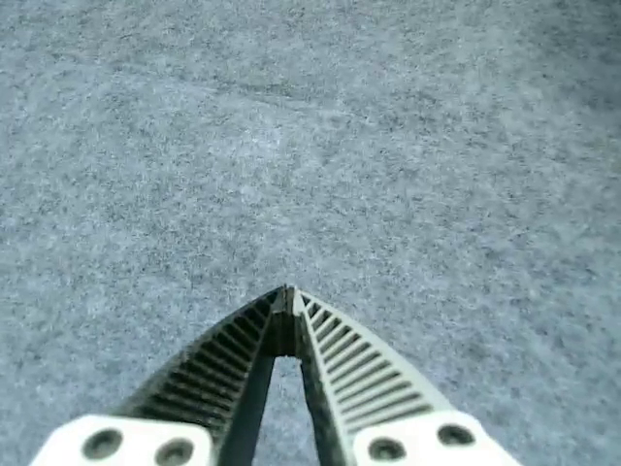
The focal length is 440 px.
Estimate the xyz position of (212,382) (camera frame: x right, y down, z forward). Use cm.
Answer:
(-1.8, 3.2, 9.0)

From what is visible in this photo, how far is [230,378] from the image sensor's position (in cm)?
9.2

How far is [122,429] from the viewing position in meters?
0.075

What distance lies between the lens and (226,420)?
0.081 metres

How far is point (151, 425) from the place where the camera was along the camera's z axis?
7.6 cm

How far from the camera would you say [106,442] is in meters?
0.075

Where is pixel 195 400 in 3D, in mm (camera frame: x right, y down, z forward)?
(-21, 34, 86)

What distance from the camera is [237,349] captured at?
10.0cm

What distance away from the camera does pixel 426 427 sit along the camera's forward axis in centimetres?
7.6

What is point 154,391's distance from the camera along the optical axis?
0.088 metres

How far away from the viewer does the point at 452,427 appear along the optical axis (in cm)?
7.7

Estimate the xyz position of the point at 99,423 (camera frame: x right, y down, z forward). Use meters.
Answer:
(-0.035, 0.034, 0.076)
